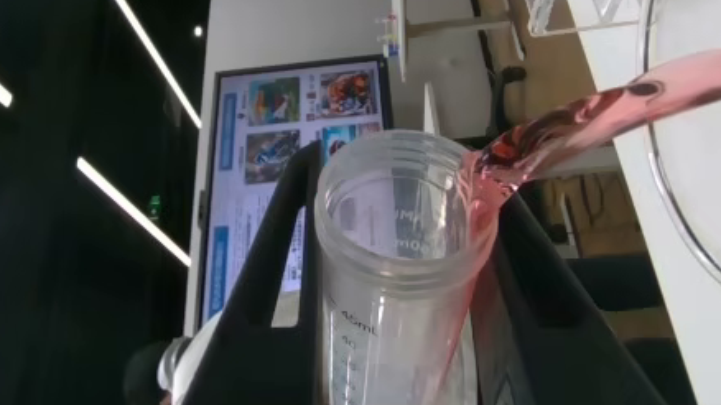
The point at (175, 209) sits 15.8 ft from the camera.
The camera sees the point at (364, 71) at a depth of 11.2 ft.
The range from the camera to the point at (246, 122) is 11.0 ft.
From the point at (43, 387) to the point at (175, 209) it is 5.9 ft.
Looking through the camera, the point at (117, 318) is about 13.5 ft away.
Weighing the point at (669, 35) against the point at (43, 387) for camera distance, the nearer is the point at (669, 35).
